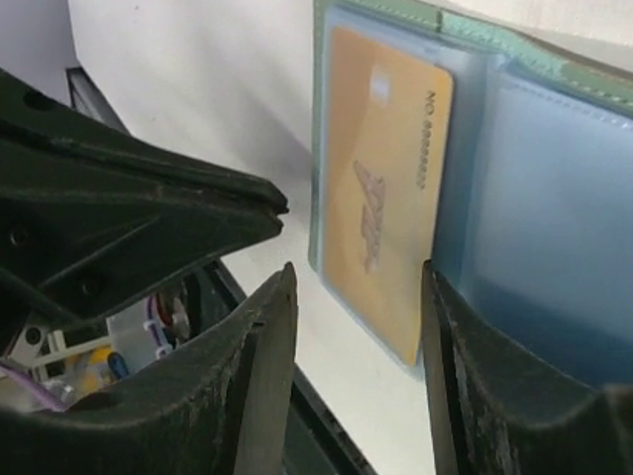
Which is closer to the camera if you compare the spot at [150, 127] and the spot at [626, 65]?
=> The spot at [626, 65]
What is the depth value of the spot at [445, 201]? Answer in cm. Round it.
=> Roughly 14 centimeters
Give the 3D distance separating the spot at [298, 440] and the spot at [150, 127]. Answer in cm. Round it.
=> Roughly 23 centimeters
